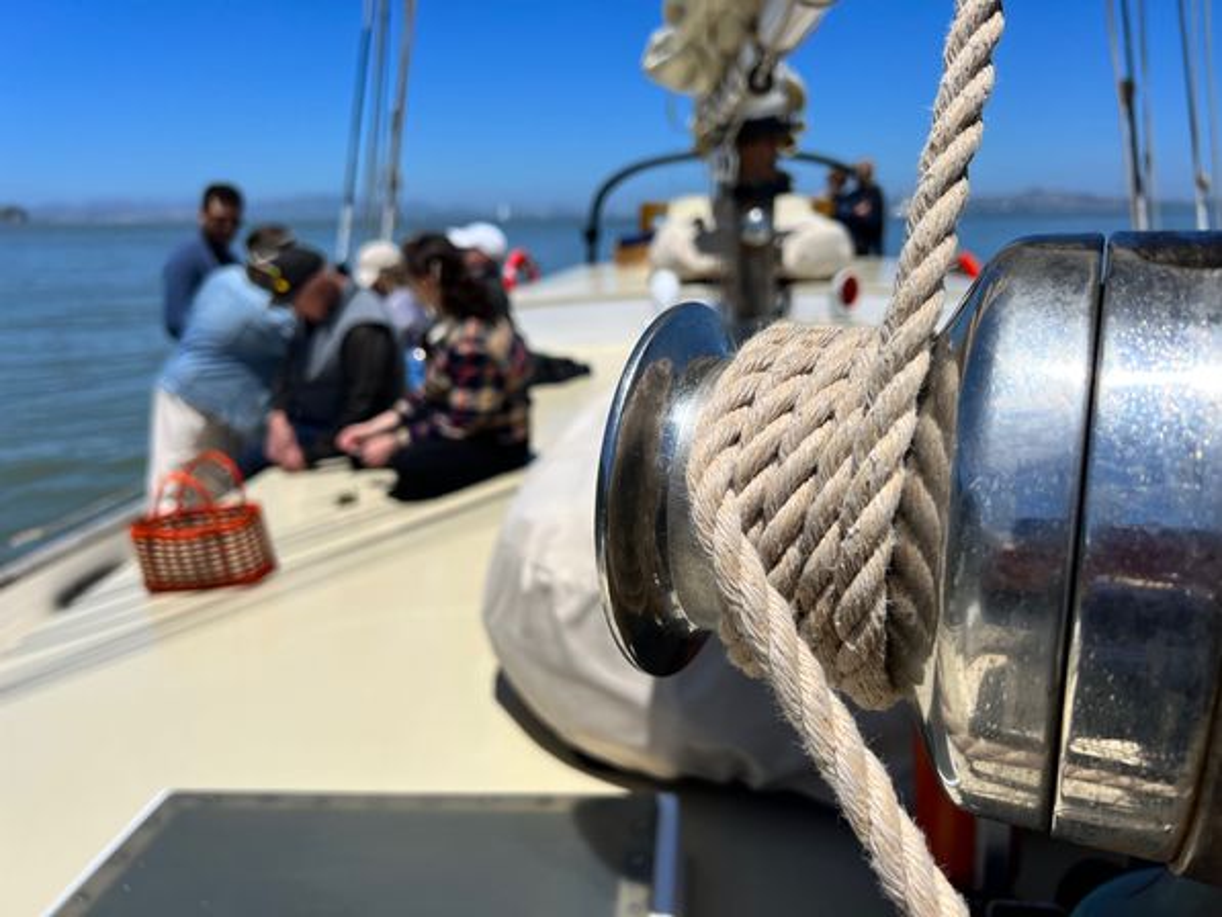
### Of the spot at pixel (918, 582) and the wicker basket located at (201, 535), is the latter farther from the camera?
yep

### How far does the spot at pixel (737, 387) lie from the point of view of this shot? Reply in plain English.
The camera sees the spot at pixel (737, 387) at a depth of 7.7 ft.

### How far apart are the spot at pixel (737, 387) and the wicker basket located at (201, 535) in real space, point to point? Reply in plain English.
The spot at pixel (737, 387) and the wicker basket located at (201, 535) sit about 8.5 ft from each other.

### Tell me how far into the scene the spot at pixel (561, 627) sits, measured from the camera. Reply in plain English.
The depth at the spot at pixel (561, 627) is 10.8 ft.

### If I'm looking through this camera, how far away is the spot at pixel (371, 357)? Reply in plain English.
Measured from the camera, the spot at pixel (371, 357) is 19.2 ft away.

